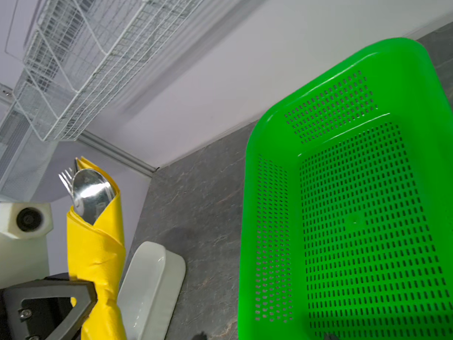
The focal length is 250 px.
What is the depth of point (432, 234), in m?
0.292
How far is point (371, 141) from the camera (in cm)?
38.3
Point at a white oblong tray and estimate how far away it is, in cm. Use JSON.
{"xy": [138, 291], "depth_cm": 62.9}
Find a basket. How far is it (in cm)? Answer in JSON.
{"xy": [379, 258], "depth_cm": 32.2}
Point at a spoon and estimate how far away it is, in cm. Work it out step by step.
Position in the image: (93, 192)
Endpoints: (75, 210), (102, 175)
Size in the image = √((102 − 75)² + (210 − 175)²) = 44 px
Physical size ≈ 3.4 cm
Distance from the camera = focal length × physical size / size in the image = 250 × 3.4 / 44 = 19.3 cm
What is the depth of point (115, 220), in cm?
20.0
